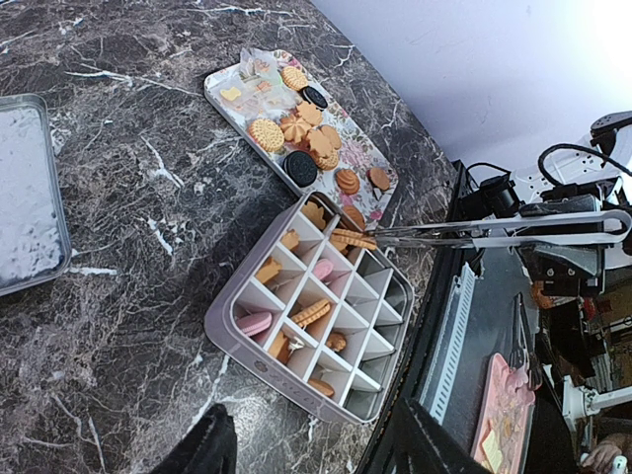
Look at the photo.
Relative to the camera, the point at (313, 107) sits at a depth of 479 millimeters.
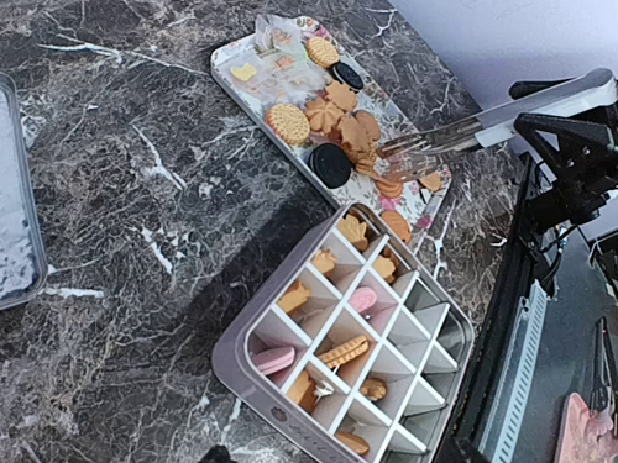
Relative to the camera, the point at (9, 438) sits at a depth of 191 millimeters.
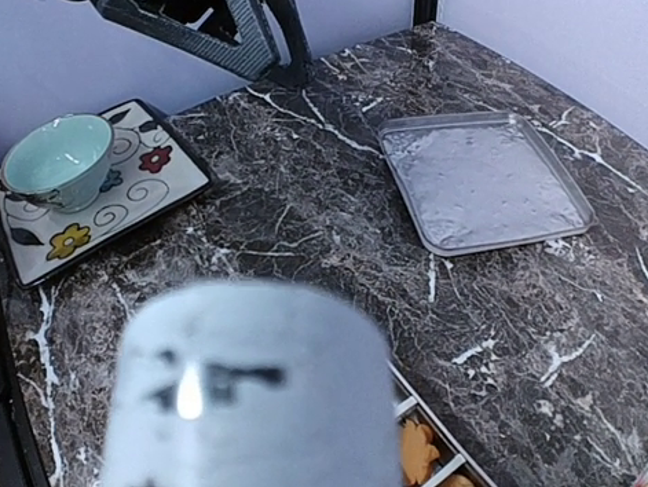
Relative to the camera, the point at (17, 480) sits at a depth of 257 millimeters.
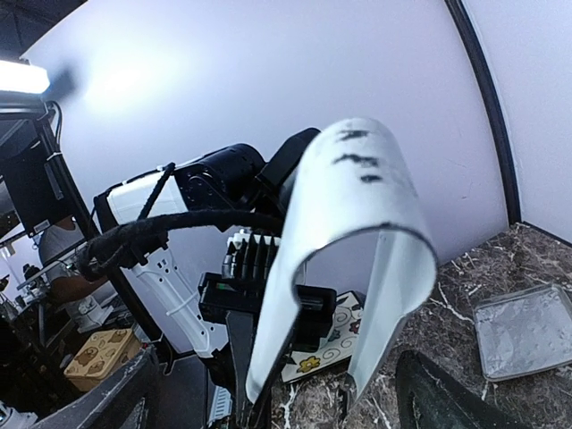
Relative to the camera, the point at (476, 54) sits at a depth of 549 millimeters.
